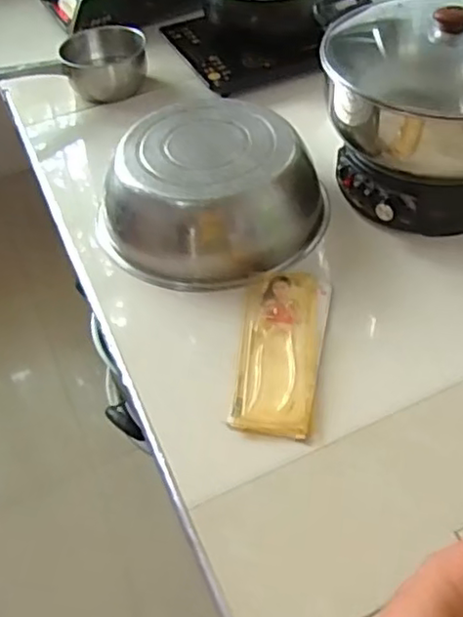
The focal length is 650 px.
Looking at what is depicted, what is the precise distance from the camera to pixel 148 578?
180.8 cm

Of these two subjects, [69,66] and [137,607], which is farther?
[137,607]

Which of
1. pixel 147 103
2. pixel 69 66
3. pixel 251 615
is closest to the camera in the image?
pixel 251 615

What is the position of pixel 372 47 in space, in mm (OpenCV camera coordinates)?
(240, -445, 1083)

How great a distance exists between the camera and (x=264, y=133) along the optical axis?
92.0cm

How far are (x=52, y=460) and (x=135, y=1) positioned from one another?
1217 mm

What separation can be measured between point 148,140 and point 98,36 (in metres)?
0.405

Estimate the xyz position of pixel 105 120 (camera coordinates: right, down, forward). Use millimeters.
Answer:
(-257, -383, 1305)

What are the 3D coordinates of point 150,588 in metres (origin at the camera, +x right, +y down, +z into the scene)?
(-0.215, 0.743, 1.808)

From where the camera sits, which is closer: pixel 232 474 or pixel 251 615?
pixel 251 615

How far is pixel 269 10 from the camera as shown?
4.004 feet

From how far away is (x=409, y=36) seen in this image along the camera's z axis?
2.970 feet

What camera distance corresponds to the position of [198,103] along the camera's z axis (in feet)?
3.223

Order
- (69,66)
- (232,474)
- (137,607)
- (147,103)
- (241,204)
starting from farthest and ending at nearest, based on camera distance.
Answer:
(137,607)
(147,103)
(69,66)
(241,204)
(232,474)

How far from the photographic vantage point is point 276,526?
2.290 ft

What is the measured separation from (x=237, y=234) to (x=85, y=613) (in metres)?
1.347

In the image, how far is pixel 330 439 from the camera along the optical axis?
747 millimetres

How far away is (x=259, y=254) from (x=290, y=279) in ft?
0.258

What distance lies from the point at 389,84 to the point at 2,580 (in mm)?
1623

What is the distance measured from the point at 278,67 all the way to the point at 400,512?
0.914 m

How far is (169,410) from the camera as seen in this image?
2.518 feet

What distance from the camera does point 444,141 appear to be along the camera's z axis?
0.813m

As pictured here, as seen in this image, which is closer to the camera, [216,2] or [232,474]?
[232,474]
